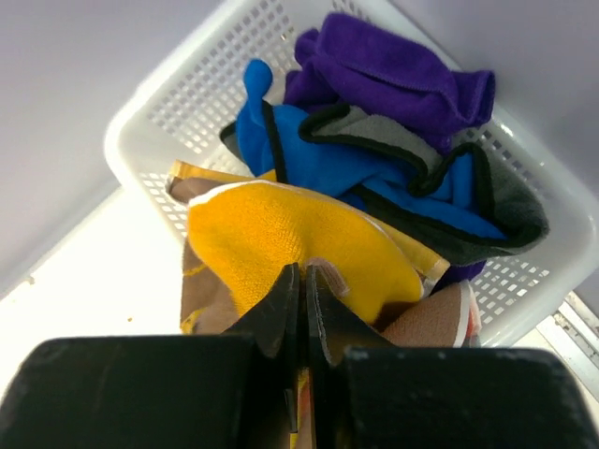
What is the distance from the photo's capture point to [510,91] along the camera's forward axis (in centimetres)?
24.7

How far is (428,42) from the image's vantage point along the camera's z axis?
0.906 ft

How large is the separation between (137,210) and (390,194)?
12.66 inches

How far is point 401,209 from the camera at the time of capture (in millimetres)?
247

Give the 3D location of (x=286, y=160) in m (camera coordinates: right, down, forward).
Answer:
(-0.015, -0.053, 0.279)

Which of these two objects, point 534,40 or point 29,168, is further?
point 29,168

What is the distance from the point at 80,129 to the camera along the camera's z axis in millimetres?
356

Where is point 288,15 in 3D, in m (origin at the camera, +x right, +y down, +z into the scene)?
(-0.017, -0.200, 0.339)

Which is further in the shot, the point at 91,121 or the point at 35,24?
the point at 91,121

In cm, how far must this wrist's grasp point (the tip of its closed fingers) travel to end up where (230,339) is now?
11.5

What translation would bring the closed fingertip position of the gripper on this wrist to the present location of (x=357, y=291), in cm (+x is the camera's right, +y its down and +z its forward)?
(2.3, 0.9, 1.3)

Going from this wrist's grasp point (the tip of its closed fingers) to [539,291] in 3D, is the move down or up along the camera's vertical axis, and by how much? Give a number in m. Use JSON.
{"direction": "down", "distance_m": 0.025}

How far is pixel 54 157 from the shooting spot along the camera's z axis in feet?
1.19

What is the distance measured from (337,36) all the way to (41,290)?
1.504 ft

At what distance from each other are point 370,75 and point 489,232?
0.507 feet

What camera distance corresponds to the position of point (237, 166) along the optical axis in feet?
1.33

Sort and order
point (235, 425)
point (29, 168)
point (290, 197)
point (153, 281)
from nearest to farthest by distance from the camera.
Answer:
1. point (235, 425)
2. point (290, 197)
3. point (29, 168)
4. point (153, 281)

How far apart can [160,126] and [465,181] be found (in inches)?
10.95

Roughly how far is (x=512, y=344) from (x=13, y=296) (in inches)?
23.34

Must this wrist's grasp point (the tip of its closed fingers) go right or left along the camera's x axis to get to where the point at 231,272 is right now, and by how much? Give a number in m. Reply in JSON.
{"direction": "left", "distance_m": 0.033}

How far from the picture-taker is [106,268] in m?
0.44

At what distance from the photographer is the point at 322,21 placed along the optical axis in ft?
1.13

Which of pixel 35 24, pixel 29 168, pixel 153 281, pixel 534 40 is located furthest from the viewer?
pixel 153 281

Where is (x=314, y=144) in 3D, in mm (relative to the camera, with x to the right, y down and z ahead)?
(6, -62, 266)

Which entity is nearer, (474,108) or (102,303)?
(474,108)

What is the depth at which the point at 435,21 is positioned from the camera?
267mm

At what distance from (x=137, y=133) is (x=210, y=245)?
218 mm
